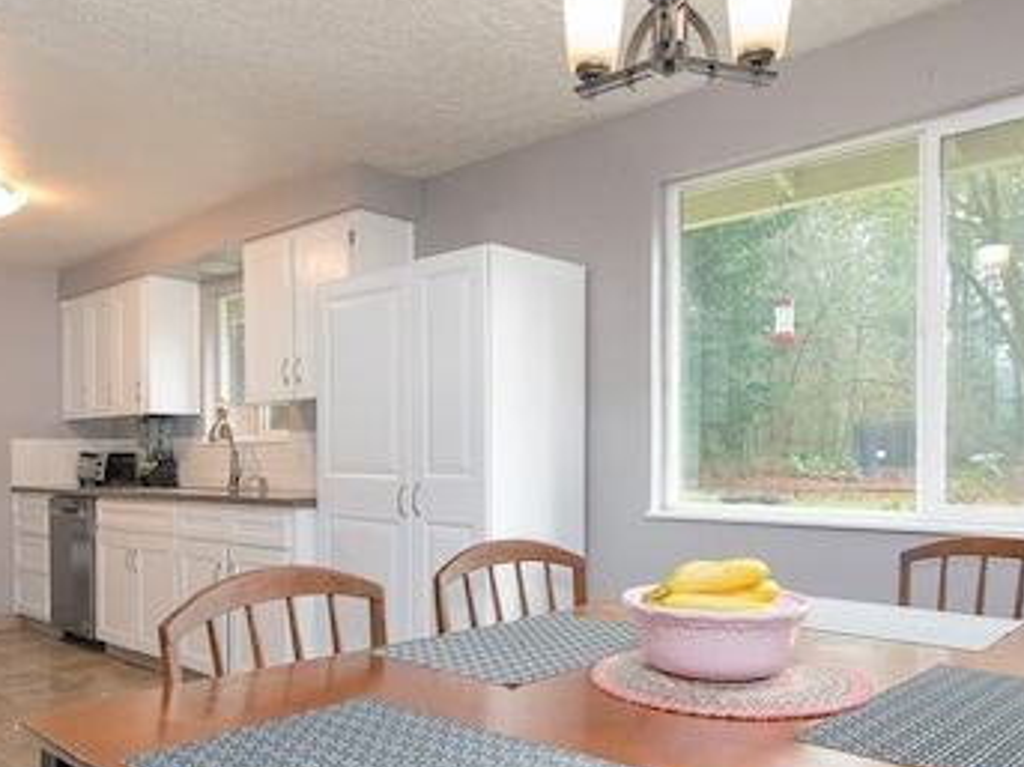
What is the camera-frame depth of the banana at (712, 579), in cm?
135.4
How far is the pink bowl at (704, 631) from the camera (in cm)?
129.2
